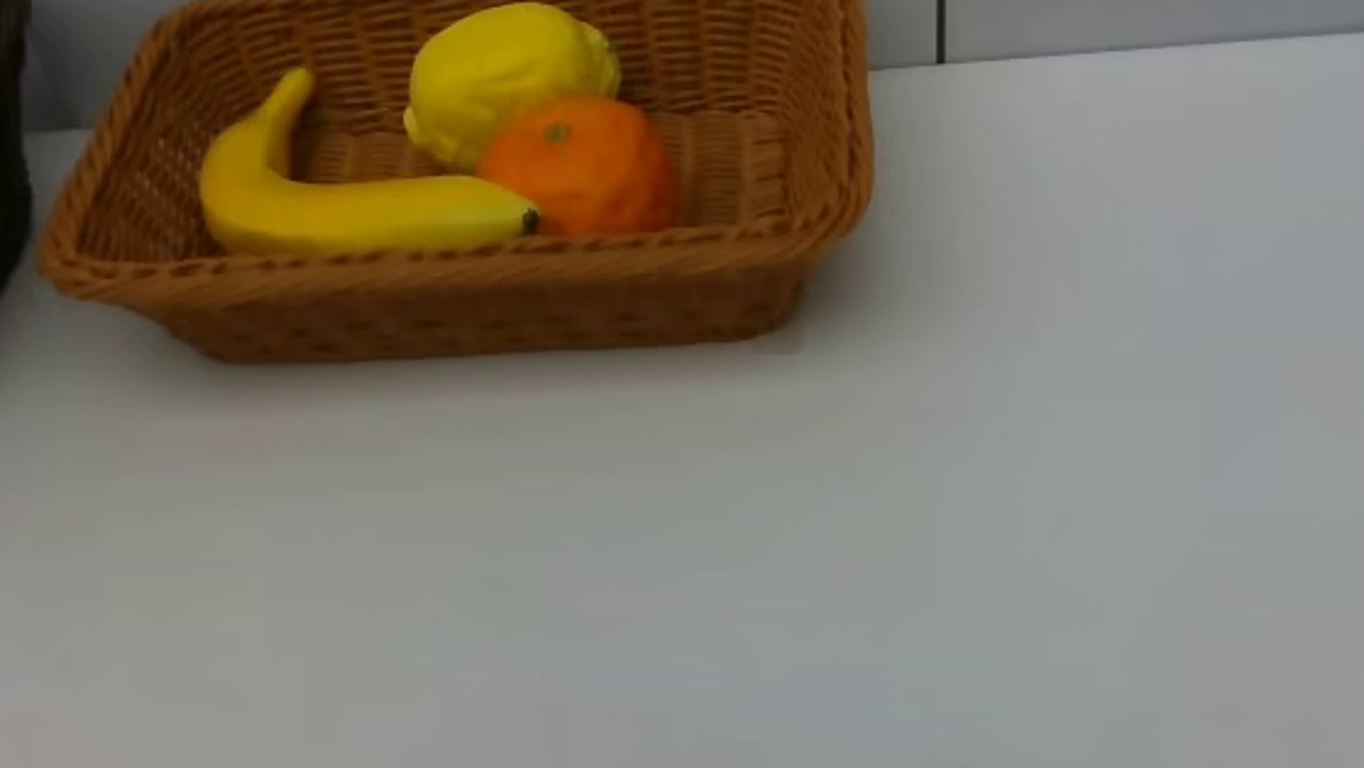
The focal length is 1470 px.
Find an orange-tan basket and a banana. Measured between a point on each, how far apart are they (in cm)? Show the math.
Orange-tan basket: at (495, 302), depth ~ 52.9 cm
Banana: at (348, 211), depth ~ 54.0 cm
Gap in the image plane ~ 6.5 cm
Depth gap = 54.0 - 52.9 = 1.1 cm
Straight-line distance = sqrt(gap in the image plane**2 + depth gap**2) = sqrt(6.5**2 + 1.1**2) = 6.6 cm
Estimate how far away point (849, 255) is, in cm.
59.1
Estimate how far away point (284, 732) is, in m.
0.462
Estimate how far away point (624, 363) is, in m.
0.563
